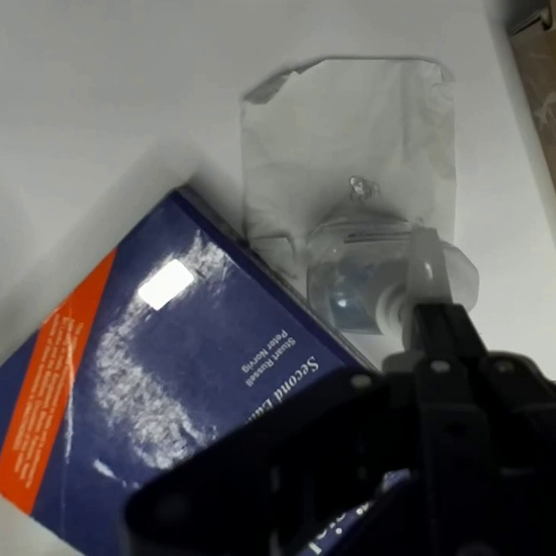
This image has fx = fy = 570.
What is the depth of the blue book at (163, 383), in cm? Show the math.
Real span ≈ 18.0 cm
Opposite edges: (32, 517), (271, 274)
Apparent span = sqrt((271 - 32)^2 + (517 - 274)^2) = 341 px
Distance from the camera = focal length * real span / apparent span = 570 * 18.0 / 341 = 30.1 cm
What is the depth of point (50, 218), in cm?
31.2
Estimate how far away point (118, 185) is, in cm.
31.1
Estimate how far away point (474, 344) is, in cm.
14.1
